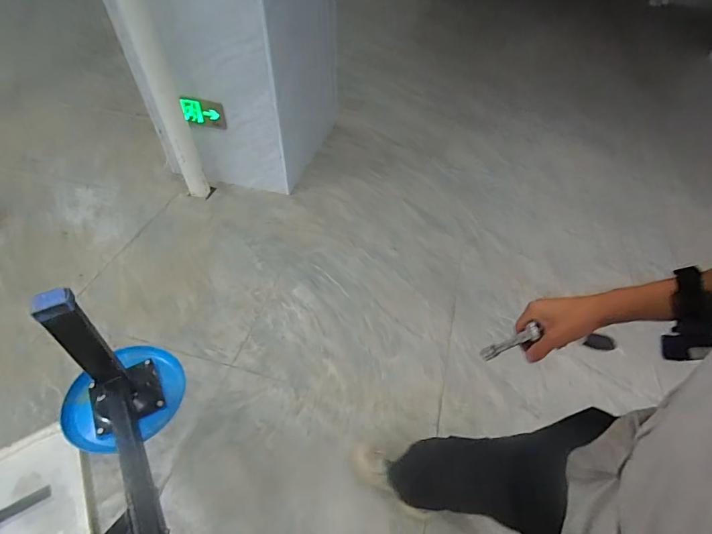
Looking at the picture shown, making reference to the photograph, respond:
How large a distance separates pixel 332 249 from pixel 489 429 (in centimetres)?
101.3

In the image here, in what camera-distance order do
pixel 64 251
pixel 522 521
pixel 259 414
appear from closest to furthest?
pixel 522 521 → pixel 259 414 → pixel 64 251

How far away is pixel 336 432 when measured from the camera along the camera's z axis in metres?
1.29

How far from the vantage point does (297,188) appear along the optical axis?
2.14 meters

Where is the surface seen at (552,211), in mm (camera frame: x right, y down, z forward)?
(1165, -327, 2239)

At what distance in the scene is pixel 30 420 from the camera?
4.145 feet

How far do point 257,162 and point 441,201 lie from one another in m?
1.04

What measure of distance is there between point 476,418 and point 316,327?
68.7cm

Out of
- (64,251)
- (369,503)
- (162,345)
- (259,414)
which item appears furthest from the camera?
(64,251)

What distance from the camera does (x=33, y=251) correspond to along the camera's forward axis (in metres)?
1.79

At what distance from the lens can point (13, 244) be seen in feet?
5.92

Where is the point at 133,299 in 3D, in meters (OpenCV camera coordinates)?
(-0.922, 0.135, 1.569)

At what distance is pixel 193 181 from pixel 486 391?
1788mm

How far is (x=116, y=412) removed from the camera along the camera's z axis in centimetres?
88.7

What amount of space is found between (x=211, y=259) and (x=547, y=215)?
6.085ft

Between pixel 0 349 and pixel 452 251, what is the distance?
1.98 metres

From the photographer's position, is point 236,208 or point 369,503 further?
point 236,208

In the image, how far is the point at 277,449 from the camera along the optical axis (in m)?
1.24

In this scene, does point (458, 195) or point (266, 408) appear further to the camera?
point (458, 195)

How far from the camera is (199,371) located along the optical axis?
139.9 centimetres

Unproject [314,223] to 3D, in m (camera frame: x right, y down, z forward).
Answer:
(-0.215, -0.229, 1.973)

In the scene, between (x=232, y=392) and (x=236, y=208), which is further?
(x=236, y=208)

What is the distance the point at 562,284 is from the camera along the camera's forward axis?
183.2 cm
